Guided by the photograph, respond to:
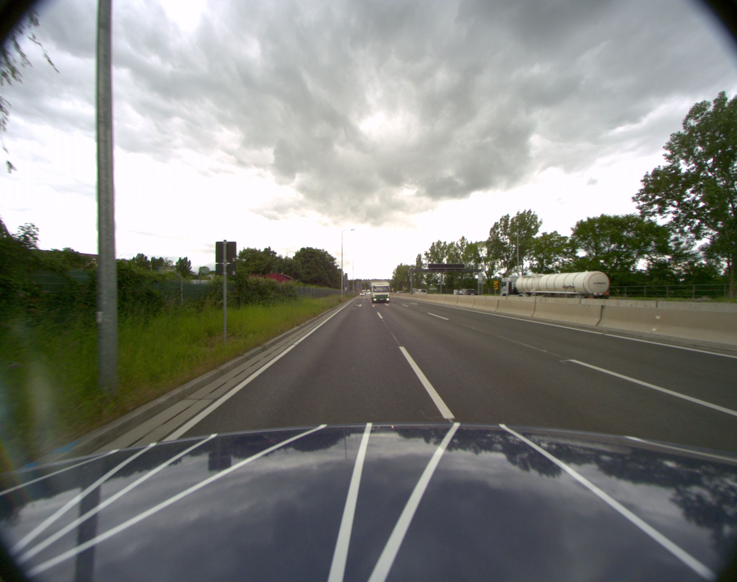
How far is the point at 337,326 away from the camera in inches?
495

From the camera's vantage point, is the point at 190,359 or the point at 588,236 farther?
the point at 588,236

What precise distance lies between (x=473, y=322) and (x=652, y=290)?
109ft

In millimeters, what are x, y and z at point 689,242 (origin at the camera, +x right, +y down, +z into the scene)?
(32940, -5321, 26676)

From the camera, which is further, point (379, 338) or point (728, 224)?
point (728, 224)

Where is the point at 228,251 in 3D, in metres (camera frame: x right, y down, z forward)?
(-3.89, -1.16, 7.13)

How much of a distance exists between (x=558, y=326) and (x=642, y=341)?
2.99 meters

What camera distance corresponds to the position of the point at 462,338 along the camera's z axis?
331 inches

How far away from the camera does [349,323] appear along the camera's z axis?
1387 cm

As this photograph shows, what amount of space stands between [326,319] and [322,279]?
54.3 metres

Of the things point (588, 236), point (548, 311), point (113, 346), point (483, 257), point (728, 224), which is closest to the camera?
point (113, 346)

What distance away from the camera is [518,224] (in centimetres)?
4863

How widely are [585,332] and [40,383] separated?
520 inches

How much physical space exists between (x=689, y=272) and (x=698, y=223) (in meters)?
6.51

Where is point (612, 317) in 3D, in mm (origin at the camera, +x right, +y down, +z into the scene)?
(8040, 798, 8585)

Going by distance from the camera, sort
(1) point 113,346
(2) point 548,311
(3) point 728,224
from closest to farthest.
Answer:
(1) point 113,346, (2) point 548,311, (3) point 728,224

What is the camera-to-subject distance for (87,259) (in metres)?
3.34

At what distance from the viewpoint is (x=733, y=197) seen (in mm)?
24359

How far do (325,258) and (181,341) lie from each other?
70.5 meters

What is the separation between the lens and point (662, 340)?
687 cm

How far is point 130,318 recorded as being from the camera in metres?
7.50

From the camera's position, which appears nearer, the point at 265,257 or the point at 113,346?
the point at 113,346

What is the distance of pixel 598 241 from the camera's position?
33.2 meters
